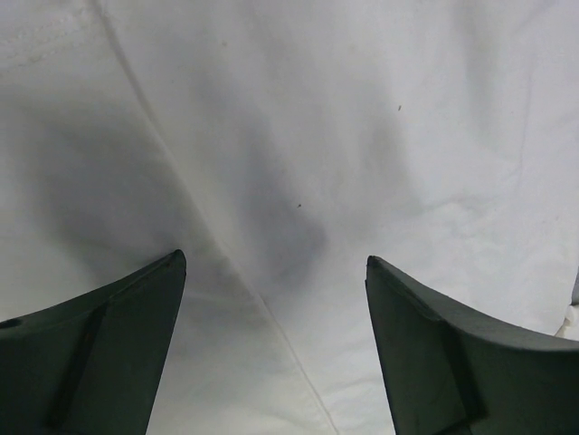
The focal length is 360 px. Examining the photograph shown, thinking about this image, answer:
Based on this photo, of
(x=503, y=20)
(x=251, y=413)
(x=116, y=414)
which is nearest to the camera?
(x=116, y=414)

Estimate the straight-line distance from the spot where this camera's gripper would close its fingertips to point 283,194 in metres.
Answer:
0.03

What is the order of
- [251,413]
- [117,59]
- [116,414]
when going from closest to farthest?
1. [116,414]
2. [117,59]
3. [251,413]

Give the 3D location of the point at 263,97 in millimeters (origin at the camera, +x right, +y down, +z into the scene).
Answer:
(-10, -48, 139)

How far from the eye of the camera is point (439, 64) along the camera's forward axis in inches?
6.57

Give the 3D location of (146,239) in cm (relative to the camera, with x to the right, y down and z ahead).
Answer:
(-5.8, 0.8, 14.5)

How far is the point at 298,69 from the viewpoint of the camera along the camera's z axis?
13.9cm

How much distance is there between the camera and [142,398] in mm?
109

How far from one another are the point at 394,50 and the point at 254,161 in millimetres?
78

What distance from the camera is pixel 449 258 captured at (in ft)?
0.79

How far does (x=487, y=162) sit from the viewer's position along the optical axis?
214mm

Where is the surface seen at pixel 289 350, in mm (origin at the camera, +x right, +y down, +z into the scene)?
(1, 79, 214)

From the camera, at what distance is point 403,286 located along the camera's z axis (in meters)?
0.11

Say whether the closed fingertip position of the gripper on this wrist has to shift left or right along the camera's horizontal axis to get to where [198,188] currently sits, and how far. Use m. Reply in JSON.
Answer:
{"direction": "left", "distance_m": 0.031}

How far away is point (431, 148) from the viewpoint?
0.19 meters

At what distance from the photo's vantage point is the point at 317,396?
0.819ft

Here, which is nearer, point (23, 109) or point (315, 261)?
point (23, 109)

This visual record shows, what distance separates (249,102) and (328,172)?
5.1cm

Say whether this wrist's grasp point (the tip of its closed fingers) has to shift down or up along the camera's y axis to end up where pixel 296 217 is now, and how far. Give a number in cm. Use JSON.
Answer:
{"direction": "up", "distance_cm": 1.9}

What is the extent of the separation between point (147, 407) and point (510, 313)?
328mm

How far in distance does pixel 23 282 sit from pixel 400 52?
17.9 cm

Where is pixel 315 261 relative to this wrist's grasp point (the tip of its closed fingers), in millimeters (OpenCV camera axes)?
(20, 5, 40)

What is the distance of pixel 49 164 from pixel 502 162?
0.783ft

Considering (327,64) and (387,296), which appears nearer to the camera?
(387,296)

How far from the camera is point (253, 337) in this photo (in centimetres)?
19.7

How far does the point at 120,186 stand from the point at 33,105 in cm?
3.6

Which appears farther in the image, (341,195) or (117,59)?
(341,195)
